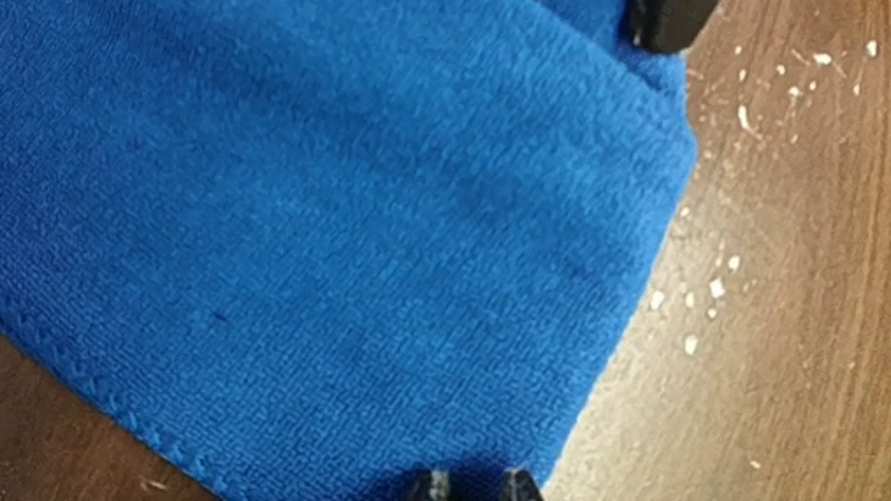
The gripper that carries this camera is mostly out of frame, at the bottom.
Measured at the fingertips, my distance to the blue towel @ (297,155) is 6.7 cm.
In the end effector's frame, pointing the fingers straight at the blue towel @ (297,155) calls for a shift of 3.0 cm left and 5.1 cm up.
